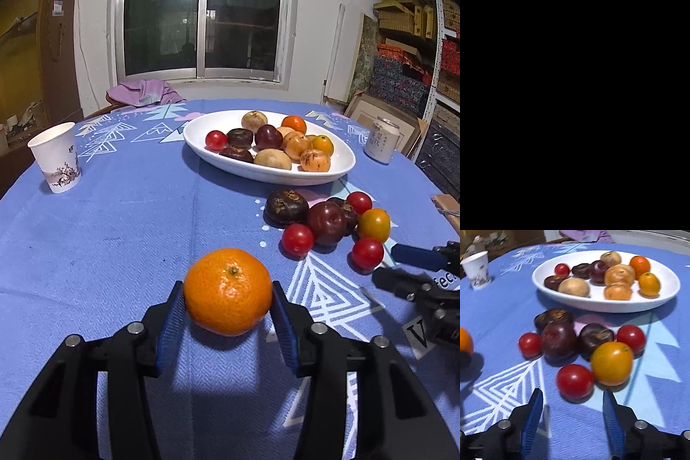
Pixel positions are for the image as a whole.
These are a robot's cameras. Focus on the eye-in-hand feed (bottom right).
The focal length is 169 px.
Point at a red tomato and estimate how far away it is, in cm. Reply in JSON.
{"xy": [575, 381], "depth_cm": 12.9}
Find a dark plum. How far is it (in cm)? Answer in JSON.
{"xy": [559, 338], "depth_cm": 15.4}
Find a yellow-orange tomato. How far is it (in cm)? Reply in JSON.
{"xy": [612, 363], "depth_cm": 13.0}
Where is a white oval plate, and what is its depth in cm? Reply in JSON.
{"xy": [608, 307], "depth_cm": 19.0}
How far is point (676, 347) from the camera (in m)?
0.175
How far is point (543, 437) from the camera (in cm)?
12.2
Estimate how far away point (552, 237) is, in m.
1.289
